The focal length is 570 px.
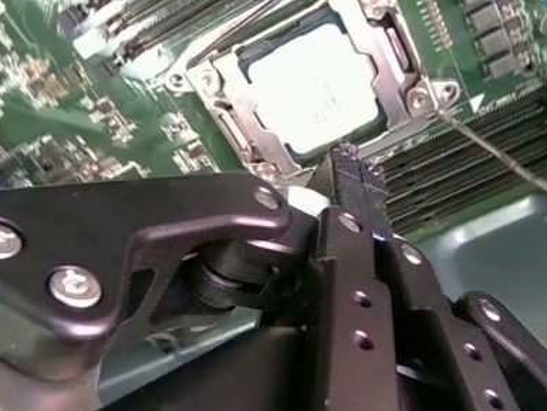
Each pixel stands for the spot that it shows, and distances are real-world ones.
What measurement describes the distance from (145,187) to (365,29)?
0.138 meters

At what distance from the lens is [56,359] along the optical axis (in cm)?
6.8

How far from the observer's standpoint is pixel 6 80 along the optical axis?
0.758 feet

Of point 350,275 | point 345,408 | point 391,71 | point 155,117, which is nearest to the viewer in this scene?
point 345,408

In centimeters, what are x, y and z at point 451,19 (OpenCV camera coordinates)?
(6.7, -7.0, 21.1)

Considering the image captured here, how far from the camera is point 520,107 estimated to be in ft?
0.739

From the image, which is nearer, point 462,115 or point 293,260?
point 293,260

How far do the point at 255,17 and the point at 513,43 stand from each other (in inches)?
3.92

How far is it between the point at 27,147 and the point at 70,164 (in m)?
0.019

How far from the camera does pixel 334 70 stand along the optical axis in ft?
0.708

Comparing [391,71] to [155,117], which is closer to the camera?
[391,71]

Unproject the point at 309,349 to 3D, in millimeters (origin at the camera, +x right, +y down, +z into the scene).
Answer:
(5, 21, 81)

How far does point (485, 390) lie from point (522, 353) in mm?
27

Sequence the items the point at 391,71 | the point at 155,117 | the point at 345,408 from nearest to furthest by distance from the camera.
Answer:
the point at 345,408 < the point at 391,71 < the point at 155,117

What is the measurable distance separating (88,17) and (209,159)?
7.3 cm

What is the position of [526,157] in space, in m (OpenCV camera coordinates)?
(0.108, -0.021, 0.237)

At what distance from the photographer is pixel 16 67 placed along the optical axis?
0.228 m

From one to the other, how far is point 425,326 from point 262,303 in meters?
0.033

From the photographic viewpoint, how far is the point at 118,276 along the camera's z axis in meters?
0.077

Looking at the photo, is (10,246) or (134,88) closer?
(10,246)

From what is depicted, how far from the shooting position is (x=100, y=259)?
78 millimetres

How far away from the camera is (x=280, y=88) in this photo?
22.0 cm

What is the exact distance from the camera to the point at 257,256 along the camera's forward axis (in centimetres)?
10.7
